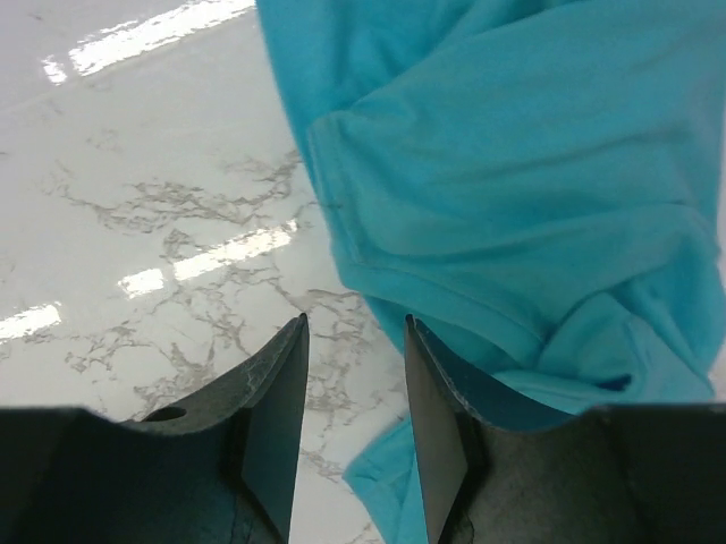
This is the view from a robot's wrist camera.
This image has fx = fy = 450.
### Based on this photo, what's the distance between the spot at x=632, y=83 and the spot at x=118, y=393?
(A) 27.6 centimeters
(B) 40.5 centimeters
(A)

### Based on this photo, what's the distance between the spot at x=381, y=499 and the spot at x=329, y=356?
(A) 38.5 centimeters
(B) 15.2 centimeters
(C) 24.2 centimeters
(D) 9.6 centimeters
(D)

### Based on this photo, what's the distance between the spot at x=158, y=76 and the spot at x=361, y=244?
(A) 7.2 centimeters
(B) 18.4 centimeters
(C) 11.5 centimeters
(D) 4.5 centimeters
(C)

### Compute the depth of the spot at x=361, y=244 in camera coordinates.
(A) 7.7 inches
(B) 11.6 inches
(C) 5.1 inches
(A)

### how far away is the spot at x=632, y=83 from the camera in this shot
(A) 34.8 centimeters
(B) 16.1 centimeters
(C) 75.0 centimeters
(B)

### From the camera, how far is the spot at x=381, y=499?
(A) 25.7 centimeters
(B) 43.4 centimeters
(A)

